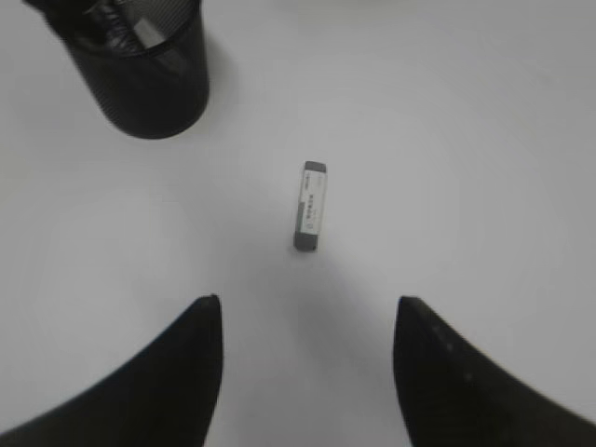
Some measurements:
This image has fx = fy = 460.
I'm curious how long the eraser is. Tell me briefly.
The estimated length of the eraser is 6 centimetres.
Can you see whether the eraser or the pen holder is farther from the camera? Use a full sentence.
Of the eraser and the pen holder, the one farther from the camera is the eraser.
